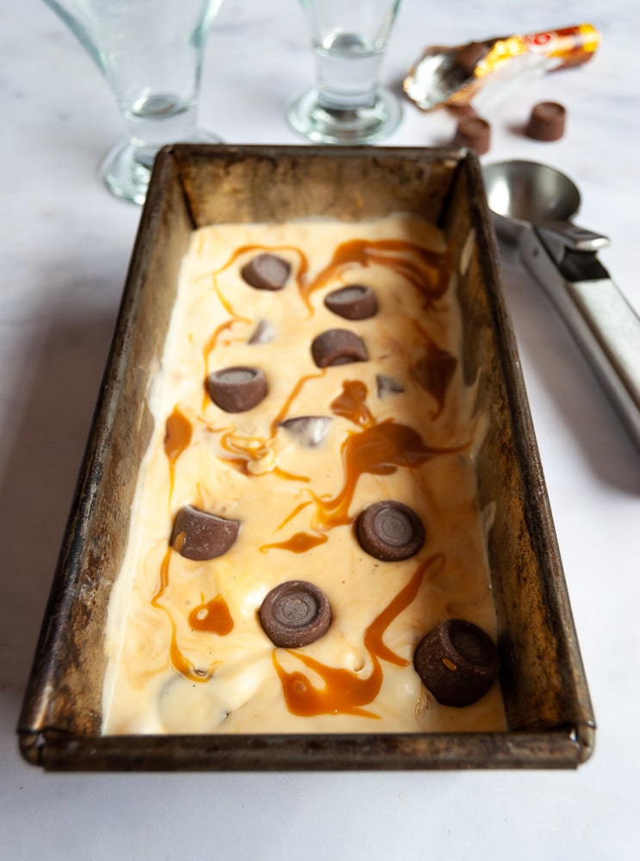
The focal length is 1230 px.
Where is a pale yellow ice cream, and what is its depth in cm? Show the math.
Location: (301, 496)
Opposite edges: (254, 733), (353, 225)
Size in the image = √((353 - 254)² + (733 - 225)²) = 518 px
True size ≈ 15.9 cm
Depth = focal length · true size / size in the image = 1230 · 15.9 / 518 = 37.8 cm
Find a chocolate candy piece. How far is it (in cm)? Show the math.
Location: (456, 662)
Opposite edges: (441, 622), (474, 702)
Size in the image = √((474 - 441)² + (702 - 622)²) = 87 px
True size ≈ 2.3 cm
Depth = focal length · true size / size in the image = 1230 · 2.3 / 87 = 32.5 cm
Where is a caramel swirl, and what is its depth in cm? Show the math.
Location: (347, 681)
Opposite edges: (301, 715), (442, 557)
Size in the image = √((442 - 301)² + (715 - 557)²) = 212 px
True size ≈ 5.8 cm
Depth = focal length · true size / size in the image = 1230 · 5.8 / 212 = 33.7 cm
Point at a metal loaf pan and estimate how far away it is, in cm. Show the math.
Location: (500, 476)
Opposite edges: (311, 149), (311, 764)
Size in the image = 764 - 149 = 615 px
True size ≈ 17.2 cm
Depth = focal length · true size / size in the image = 1230 · 17.2 / 615 = 34.4 cm
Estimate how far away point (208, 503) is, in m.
0.38
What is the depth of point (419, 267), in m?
0.44
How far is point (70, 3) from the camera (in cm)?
44.0
